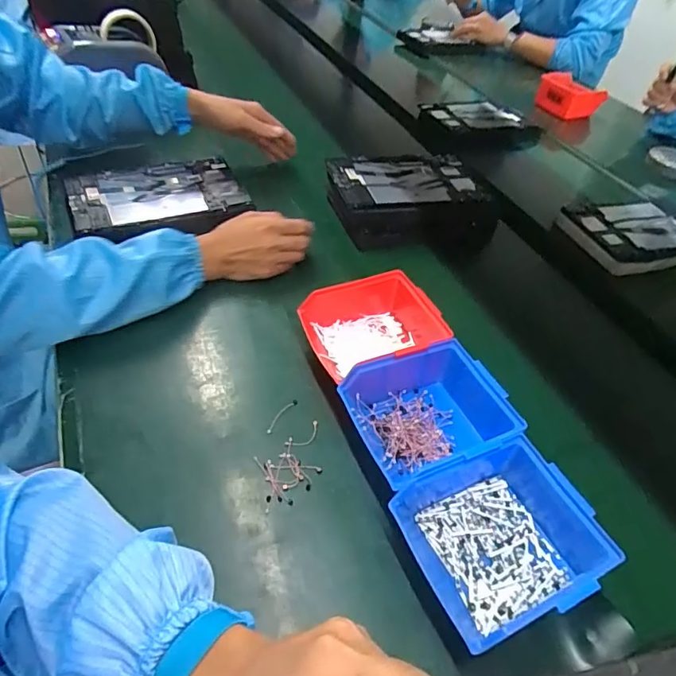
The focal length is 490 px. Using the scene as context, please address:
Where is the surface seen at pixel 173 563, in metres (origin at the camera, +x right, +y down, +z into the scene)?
(-0.103, 0.141, 0.306)

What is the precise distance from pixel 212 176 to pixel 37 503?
0.57 m

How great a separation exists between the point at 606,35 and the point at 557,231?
96.4 cm

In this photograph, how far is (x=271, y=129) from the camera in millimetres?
770

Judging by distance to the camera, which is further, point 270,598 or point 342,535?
point 342,535

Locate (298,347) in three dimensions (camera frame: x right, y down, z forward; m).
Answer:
(-0.046, 0.012, 0.574)

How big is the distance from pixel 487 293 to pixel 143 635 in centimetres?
77.1

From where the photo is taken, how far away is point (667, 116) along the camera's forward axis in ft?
3.61

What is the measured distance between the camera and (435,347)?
499 mm

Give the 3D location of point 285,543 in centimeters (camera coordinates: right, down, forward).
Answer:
(-4.4, 17.3, 41.1)

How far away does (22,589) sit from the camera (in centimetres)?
29.3

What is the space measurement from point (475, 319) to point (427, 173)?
0.928 feet

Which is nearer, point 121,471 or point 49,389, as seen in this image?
point 121,471

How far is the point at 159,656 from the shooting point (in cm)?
27.1

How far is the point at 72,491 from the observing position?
0.35 meters

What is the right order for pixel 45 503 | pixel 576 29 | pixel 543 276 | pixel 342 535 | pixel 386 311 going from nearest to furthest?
pixel 45 503 → pixel 342 535 → pixel 386 311 → pixel 543 276 → pixel 576 29

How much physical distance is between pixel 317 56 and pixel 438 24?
50.1 cm

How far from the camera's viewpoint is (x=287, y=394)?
52.1 centimetres

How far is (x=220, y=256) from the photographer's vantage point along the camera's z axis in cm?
60.9

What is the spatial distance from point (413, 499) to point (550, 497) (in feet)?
0.41

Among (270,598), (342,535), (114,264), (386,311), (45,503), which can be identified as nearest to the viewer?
(45,503)

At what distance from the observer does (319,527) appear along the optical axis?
0.43 metres
